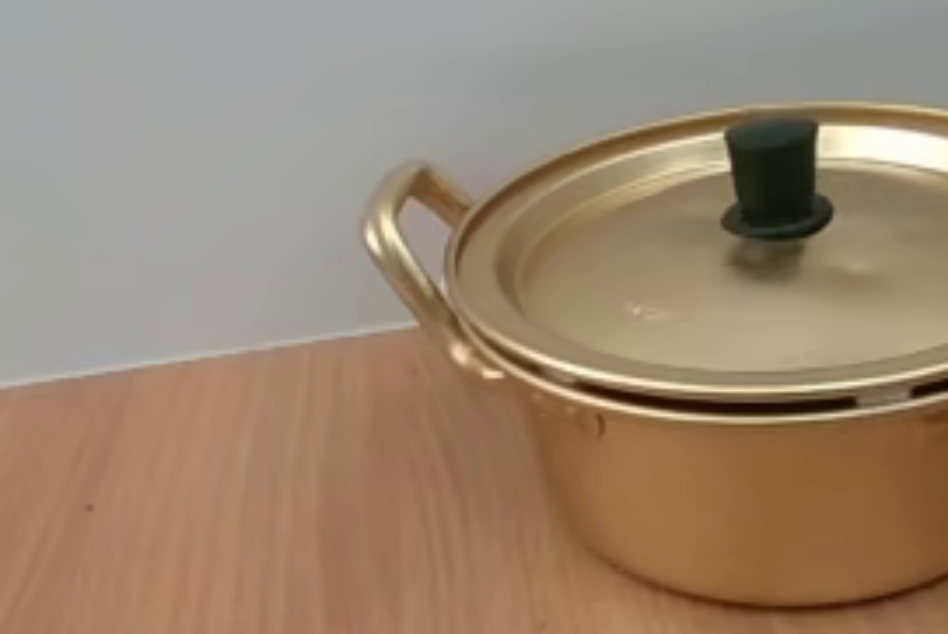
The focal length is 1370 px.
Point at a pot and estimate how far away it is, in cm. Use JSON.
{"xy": [788, 397], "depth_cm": 28.0}
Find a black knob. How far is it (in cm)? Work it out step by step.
Pixel: (771, 152)
Edges: (776, 120), (776, 239)
Size in the image = 239 − 120 = 119 px
Physical size ≈ 2.8 cm
Distance = focal length × physical size / size in the image = 1370 × 2.8 / 119 = 32.2 cm
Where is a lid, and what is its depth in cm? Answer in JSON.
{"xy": [890, 250], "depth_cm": 31.9}
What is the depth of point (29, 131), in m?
0.463
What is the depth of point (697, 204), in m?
0.358
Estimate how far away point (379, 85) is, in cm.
45.4
